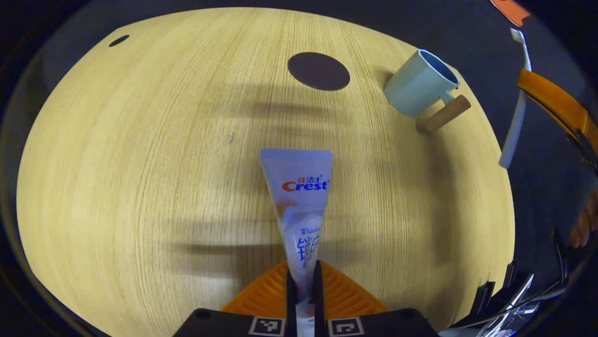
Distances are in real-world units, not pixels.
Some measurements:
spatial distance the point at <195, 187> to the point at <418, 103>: 308 millimeters
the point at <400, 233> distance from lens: 203 millimeters
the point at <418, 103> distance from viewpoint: 246 millimeters
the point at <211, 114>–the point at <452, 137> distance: 384 millimeters
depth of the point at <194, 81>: 217 millimeters
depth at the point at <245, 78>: 232 millimeters
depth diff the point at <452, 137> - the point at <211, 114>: 84 millimeters
